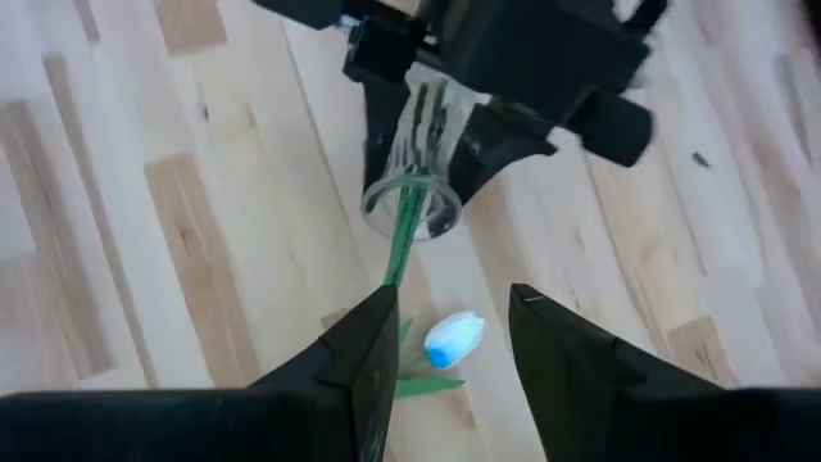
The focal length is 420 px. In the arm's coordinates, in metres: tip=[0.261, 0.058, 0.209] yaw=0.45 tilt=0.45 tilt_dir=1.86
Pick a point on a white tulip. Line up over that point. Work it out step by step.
White tulip: at (453, 336)
Spot straight below the gripper: (409, 279)
Gap right in the picture ≈ 0.030 m
Gap up in the picture ≈ -0.040 m
Picture right, in the arm's axes = (cos(yaw), sin(yaw)) = (cos(0.45), sin(0.45)) = (0.900, 0.435)
Picture up, in the arm's axes = (-sin(yaw), cos(yaw)) = (-0.435, 0.900)
Move = gap right · picture right + gap up · picture up = 0.030 · (0.900, 0.435) + (-0.040) · (-0.435, 0.900) = (0.044, -0.023) m
Goal = tip + move = (0.261, 0.058) + (0.044, -0.023) = (0.305, 0.035) m
Distance to move = √(0.044² + (-0.023)²) = 0.050 m
Lined up before the move (within 0.02 m)? 0.050 ≥ 0.02, so no
